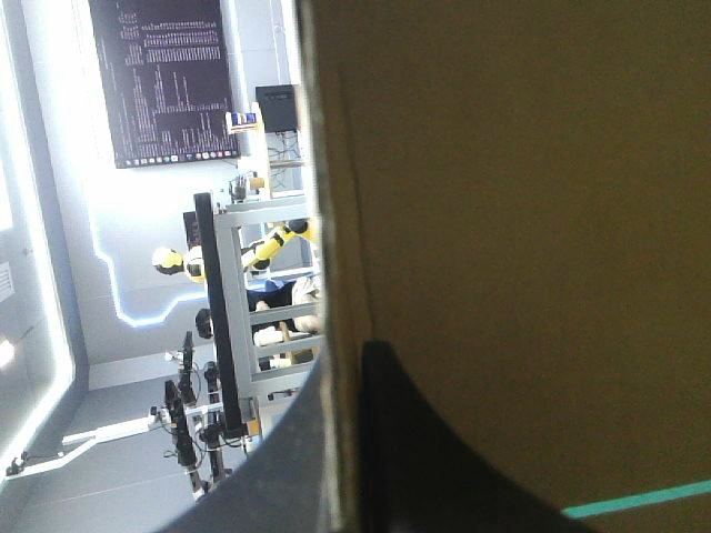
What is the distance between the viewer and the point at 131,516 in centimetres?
352.0

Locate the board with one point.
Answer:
(523, 223)

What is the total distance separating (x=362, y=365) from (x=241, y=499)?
0.044 metres

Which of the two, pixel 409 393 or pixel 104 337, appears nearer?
pixel 409 393

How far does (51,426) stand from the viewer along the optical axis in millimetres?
4223

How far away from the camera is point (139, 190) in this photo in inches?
185.49

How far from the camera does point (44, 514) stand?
11.551ft

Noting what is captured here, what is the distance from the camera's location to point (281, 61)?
4743 mm

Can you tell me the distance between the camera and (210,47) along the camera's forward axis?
4657 mm

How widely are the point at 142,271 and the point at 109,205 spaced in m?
0.623

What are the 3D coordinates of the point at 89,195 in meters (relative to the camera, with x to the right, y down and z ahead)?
(-2.193, -0.365, 4.649)

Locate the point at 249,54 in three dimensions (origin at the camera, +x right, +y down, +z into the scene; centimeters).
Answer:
(-86.2, -157.1, 469.3)

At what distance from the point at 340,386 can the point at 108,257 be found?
5.101 metres

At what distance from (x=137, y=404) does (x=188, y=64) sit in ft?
9.476

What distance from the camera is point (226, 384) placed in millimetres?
1800

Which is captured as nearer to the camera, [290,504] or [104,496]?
[290,504]

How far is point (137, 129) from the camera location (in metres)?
4.644

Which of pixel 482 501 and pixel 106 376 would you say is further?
pixel 106 376
